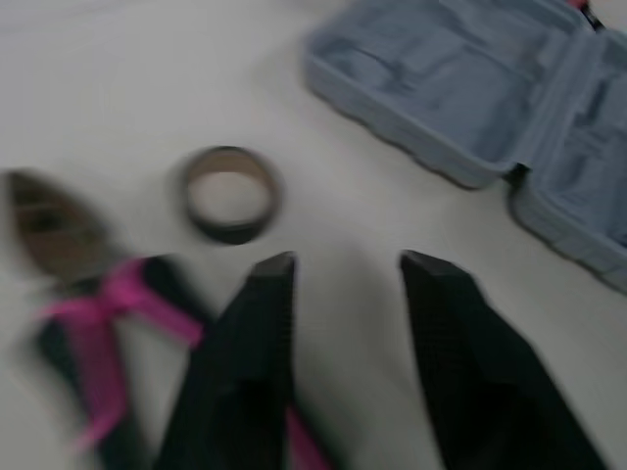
Which has the larger depth value, the roll at 229,193 or the pink-handled pliers at 88,295? Answer in JSON.
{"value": "roll"}
Guess how far the spot at pixel 25,280 is from the lens. In mm, please. Answer in JSON.
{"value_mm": 124}
ok so the spot at pixel 430,183 and the spot at pixel 420,347, which one is further away from the camera in this shot
Answer in JSON.
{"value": "spot at pixel 430,183"}
Does the spot at pixel 397,164 appear deeper in the image than the spot at pixel 147,375? Answer in JSON.
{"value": true}
How much more distant from the viewpoint is the spot at pixel 503,68 than the spot at pixel 230,303, in mm? Answer in JSON.
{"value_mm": 159}
how far between the spot at pixel 420,347 and the pink-handled pliers at 88,295
In mm, please. Answer in JSON.
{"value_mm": 105}
